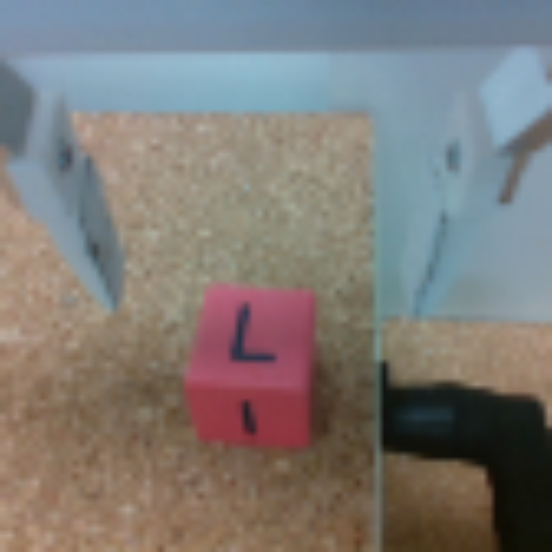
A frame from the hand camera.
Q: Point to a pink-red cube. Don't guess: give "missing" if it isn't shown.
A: (253,371)
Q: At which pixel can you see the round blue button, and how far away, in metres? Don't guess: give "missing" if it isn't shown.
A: missing
